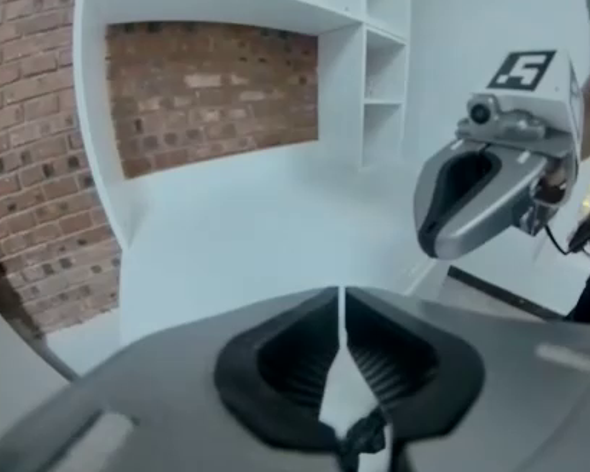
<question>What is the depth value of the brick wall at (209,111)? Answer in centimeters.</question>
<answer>The depth is 64.4 centimeters.</answer>
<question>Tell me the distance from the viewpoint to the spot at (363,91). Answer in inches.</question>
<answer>Roughly 22.3 inches from the viewpoint.</answer>
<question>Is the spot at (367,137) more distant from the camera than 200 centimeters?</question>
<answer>No</answer>
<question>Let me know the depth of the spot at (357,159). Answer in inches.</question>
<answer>Somewhere near 28.1 inches.</answer>
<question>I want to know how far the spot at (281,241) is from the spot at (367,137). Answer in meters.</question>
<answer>Around 0.753 meters.</answer>
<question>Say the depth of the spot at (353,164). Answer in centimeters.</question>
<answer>73.9 centimeters or so.</answer>
